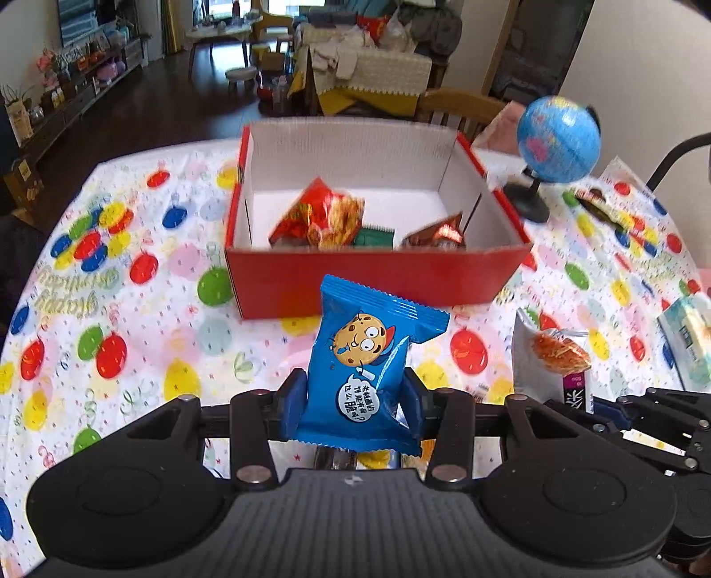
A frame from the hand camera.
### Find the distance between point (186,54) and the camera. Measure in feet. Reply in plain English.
Estimated at 9.9 feet.

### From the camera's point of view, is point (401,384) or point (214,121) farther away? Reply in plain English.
Point (214,121).

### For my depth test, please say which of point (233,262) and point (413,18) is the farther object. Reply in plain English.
Farther: point (413,18)

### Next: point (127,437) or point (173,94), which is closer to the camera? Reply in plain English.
Point (127,437) is nearer the lens.

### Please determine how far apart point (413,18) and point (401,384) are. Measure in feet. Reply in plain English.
About 7.2 feet, straight-line.

